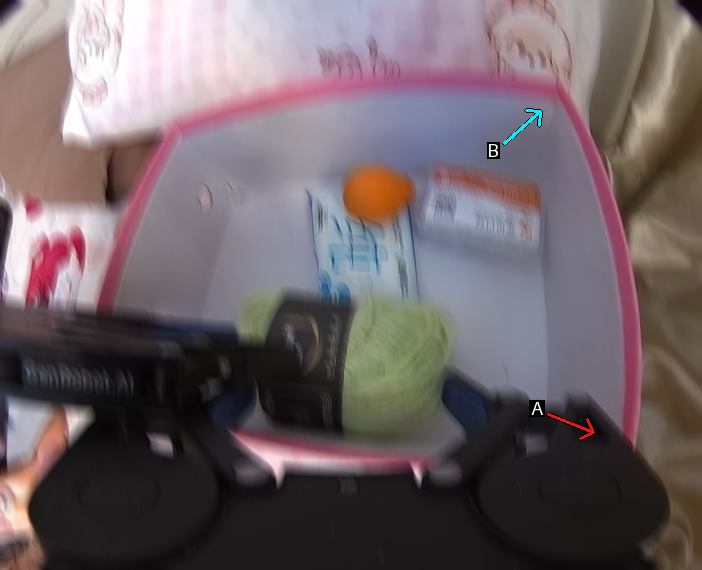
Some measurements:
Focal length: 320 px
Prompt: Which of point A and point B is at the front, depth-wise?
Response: Point A is nearer the lens.

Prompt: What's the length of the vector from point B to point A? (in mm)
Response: Somewhere around 192 millimeters.

